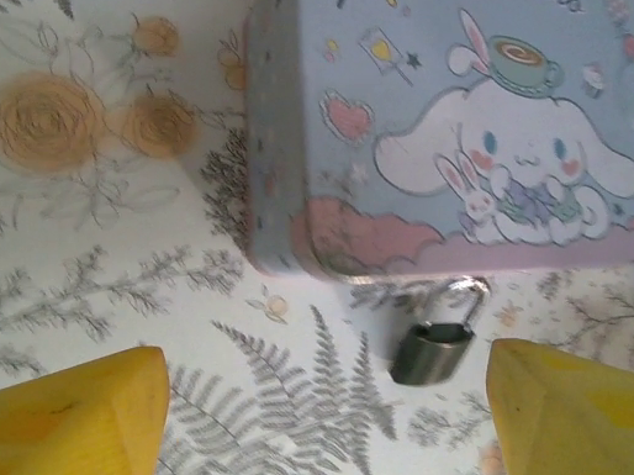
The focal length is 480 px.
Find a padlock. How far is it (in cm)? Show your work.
Position in the image: (431, 352)
Endpoints: (421, 319), (468, 347)
Apparent size = √((468 - 421)² + (347 - 319)²) = 55 px
True size ≈ 2.3 cm
Depth = focal length × true size / apparent size = 480 × 2.3 / 55 = 20.1 cm
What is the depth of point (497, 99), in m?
0.176
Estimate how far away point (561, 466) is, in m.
0.067
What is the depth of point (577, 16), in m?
0.202
